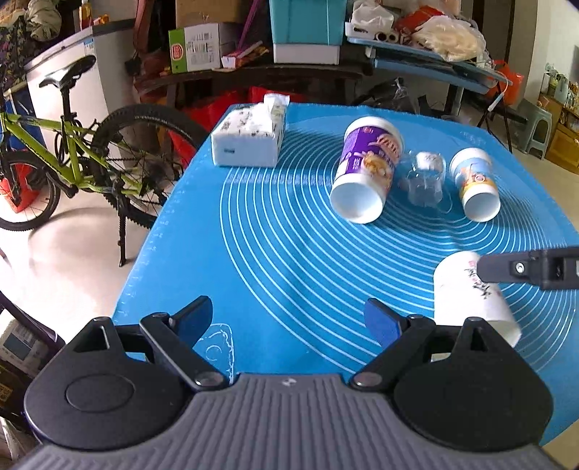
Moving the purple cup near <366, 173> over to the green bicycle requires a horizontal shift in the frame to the left.
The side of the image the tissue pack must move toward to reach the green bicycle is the left.
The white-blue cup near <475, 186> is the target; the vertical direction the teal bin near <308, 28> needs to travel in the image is down.
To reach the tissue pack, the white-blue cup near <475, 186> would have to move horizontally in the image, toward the left.
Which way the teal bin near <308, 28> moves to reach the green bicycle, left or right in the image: left.
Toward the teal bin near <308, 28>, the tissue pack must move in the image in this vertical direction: up.
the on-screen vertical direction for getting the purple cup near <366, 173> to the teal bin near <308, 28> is up
